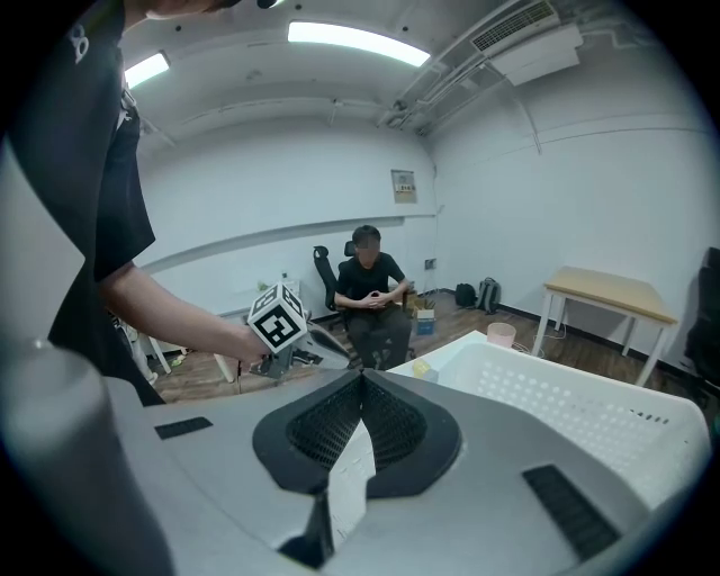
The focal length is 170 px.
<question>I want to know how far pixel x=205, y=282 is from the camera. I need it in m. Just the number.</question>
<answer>1.94</answer>
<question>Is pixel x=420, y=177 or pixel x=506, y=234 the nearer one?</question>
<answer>pixel x=506, y=234</answer>
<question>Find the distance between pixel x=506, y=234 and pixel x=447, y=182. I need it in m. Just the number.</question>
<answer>1.33</answer>
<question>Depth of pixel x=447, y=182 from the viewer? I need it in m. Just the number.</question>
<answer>2.44</answer>
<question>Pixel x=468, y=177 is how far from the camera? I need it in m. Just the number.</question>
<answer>2.06</answer>
